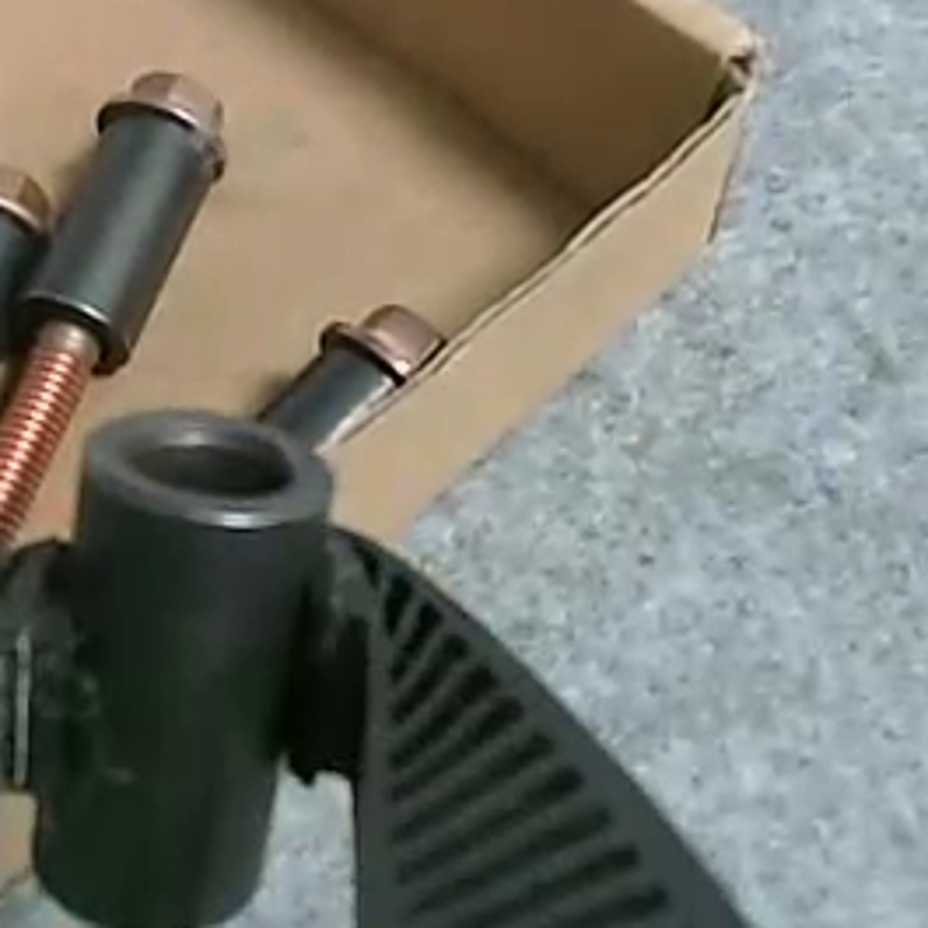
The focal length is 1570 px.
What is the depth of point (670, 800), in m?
0.176
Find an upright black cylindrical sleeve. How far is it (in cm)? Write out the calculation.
Pixel: (180, 698)
Edge pixels: (32, 641), (295, 702)
Apparent size = √((295 − 32)² + (702 − 641)²) = 270 px
Actual size ≈ 2.1 cm
Depth = focal length × actual size ÷ apparent size = 1570 × 2.1 ÷ 270 = 12.2 cm
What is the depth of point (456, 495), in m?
0.202
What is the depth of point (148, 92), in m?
0.224
